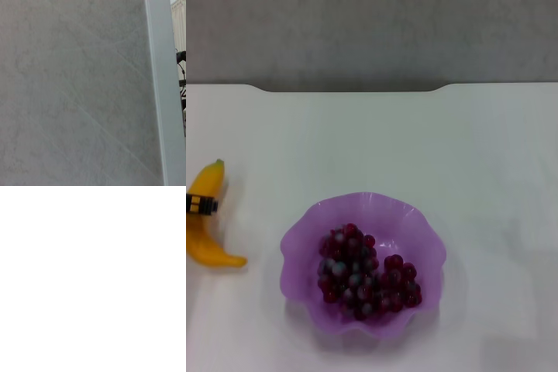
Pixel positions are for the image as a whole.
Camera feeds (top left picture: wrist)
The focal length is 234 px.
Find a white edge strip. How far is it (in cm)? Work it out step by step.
Location: (161, 93)
Endpoints: (154, 94), (179, 91)
Span in pixels = √((179 - 154)² + (94 - 91)²) = 25 px
Real span ≈ 5.8 cm
Depth = focal length × real span / span in pixels = 234 × 5.8 / 25 = 54.3 cm
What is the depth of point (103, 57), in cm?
53.8
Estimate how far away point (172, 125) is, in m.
0.546
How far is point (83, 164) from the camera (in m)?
0.528
